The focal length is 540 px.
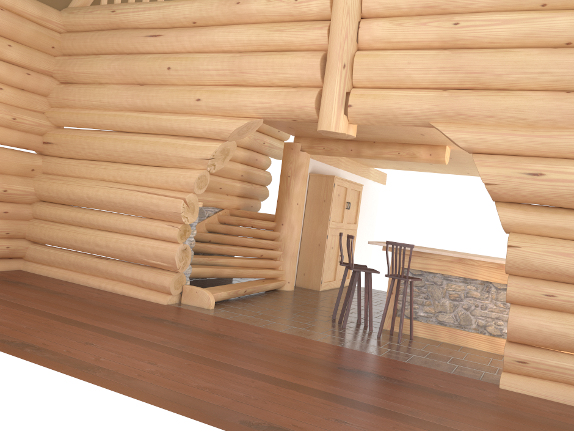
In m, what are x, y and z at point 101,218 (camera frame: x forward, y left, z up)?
(8.42, 2.88, -0.05)

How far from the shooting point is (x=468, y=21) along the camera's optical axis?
242 inches

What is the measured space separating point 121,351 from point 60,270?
4.12 m

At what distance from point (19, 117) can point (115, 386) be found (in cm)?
599

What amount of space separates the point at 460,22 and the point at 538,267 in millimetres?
2885

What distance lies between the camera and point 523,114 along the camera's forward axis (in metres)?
5.79

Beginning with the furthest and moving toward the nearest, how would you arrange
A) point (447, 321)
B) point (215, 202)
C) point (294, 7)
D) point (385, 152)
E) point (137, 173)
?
point (215, 202), point (385, 152), point (137, 173), point (447, 321), point (294, 7)

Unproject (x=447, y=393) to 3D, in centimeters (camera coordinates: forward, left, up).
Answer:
(523, -154, -171)

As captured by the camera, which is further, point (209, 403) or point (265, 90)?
point (265, 90)

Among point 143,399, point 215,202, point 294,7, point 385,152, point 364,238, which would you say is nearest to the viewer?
point 143,399

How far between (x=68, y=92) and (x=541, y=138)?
7.16m

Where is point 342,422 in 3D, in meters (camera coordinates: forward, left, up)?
(4.14, -0.43, -1.57)

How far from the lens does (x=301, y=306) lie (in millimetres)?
9051

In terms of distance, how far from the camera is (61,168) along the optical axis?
900cm

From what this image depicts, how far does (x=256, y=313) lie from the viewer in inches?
314

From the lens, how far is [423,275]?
311 inches

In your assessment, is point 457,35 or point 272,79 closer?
point 457,35

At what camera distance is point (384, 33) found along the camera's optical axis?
659 centimetres

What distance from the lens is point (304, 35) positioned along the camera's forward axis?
7062 millimetres

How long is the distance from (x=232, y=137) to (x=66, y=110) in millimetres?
3281

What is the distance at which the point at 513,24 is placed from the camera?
593 centimetres

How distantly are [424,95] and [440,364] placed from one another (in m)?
3.15

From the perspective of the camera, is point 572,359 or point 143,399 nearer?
point 143,399
